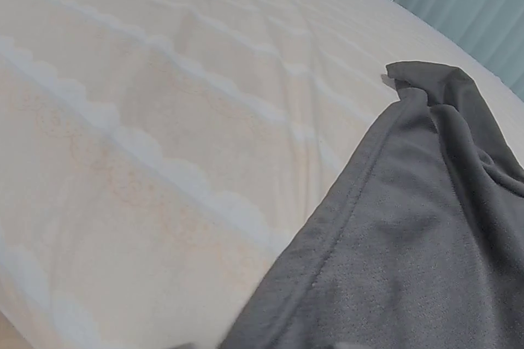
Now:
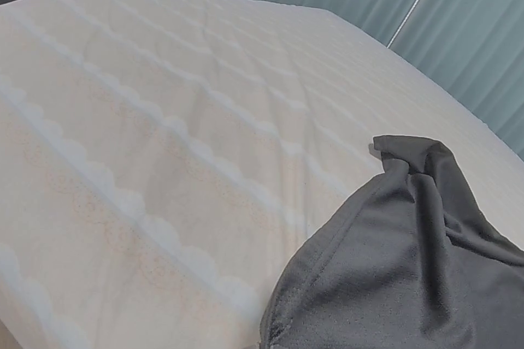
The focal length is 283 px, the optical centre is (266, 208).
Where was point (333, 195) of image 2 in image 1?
[347, 115]
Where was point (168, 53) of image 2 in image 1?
out of view
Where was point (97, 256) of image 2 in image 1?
[59, 172]
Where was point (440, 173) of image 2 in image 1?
[462, 102]
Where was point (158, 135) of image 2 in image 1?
[140, 52]
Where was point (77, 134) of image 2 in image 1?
[48, 57]
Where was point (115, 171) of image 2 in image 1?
[88, 86]
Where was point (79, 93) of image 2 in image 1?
[54, 23]
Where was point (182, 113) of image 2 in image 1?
[168, 34]
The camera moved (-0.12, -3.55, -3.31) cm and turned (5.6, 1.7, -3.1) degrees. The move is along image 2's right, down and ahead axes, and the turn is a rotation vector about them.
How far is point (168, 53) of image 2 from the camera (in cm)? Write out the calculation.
In image 1: out of view, so can't triangulate
Depth: about 29.0 cm
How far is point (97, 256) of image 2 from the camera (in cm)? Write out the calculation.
In image 1: (59, 172)
Lens distortion: too large to triangulate
Depth: about 13.6 cm
